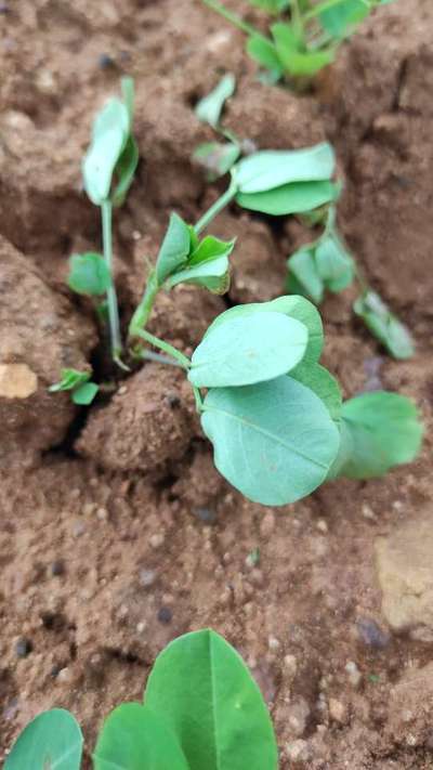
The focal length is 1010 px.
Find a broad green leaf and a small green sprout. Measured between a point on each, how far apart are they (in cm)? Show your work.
Broad green leaf: pixel (271, 439), depth ≈ 25.9 cm
Small green sprout: pixel (249, 341), depth ≈ 25.7 cm
Gap across the image ≈ 2.6 cm
Depth gap = 25.9 - 25.7 = 0.2 cm
Distance = √(gap across the image² + depth gap²) = √(2.6² + 0.2²) = 2.6 cm
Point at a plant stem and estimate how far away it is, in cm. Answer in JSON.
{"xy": [112, 287], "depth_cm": 32.4}
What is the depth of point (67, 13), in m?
0.382
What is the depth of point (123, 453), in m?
0.303
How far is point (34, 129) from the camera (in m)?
0.350
